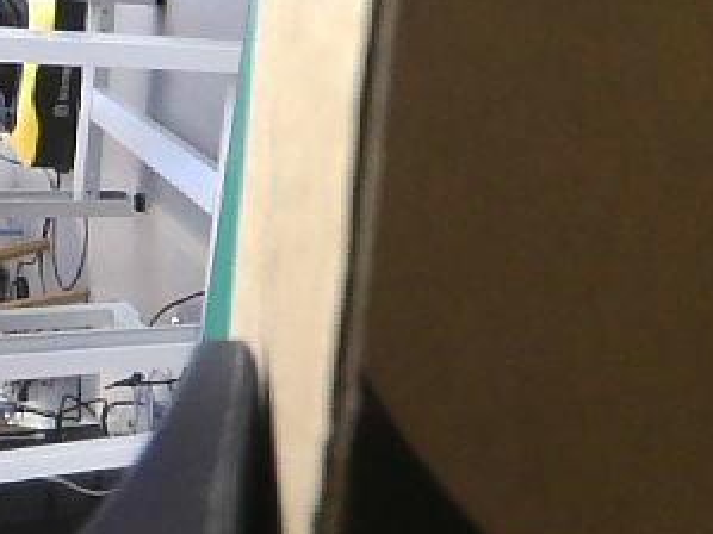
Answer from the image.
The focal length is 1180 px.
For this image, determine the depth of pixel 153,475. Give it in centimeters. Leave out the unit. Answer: 9.1
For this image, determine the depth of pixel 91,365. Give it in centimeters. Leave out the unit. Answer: 237.8
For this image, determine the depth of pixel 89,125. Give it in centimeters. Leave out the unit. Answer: 314.0
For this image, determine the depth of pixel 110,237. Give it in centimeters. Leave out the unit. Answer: 337.0
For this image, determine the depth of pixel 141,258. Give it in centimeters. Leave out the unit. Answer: 315.6
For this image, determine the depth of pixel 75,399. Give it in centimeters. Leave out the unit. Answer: 321.1
